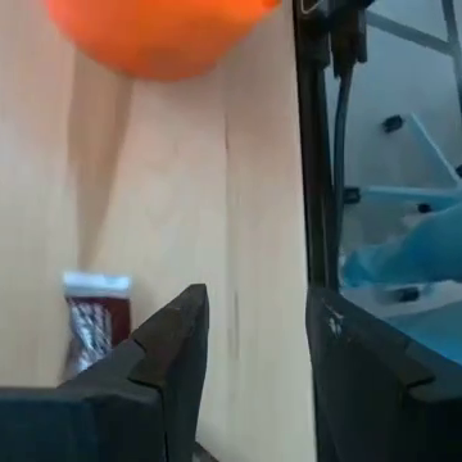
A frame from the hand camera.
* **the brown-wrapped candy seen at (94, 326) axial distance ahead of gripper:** 5 cm
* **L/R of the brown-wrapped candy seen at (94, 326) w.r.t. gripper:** Left
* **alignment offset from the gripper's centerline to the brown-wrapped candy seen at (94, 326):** Left by 6 cm / down by 4 cm
